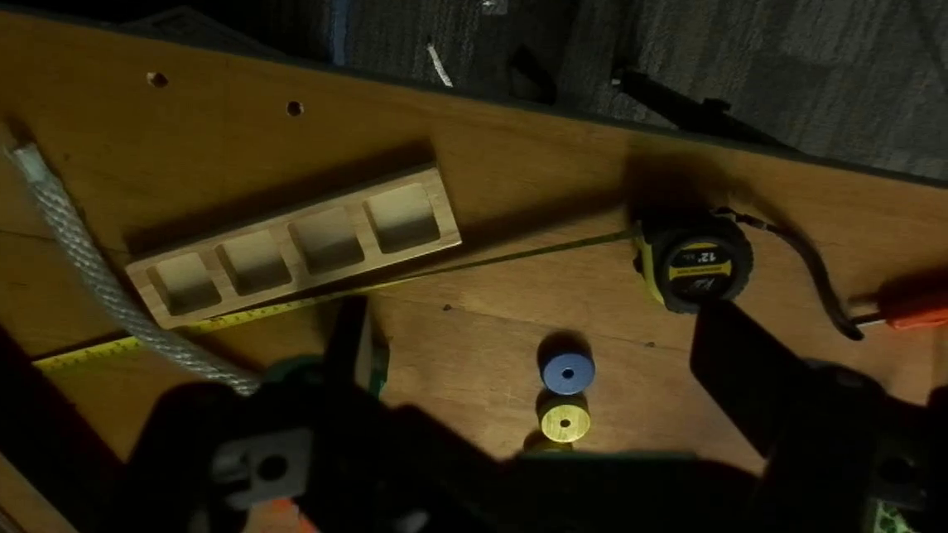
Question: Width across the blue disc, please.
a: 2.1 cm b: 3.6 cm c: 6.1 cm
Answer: b

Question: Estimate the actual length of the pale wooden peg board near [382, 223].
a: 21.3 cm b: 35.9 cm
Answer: a

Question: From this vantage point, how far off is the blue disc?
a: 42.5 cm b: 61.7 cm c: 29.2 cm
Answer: a

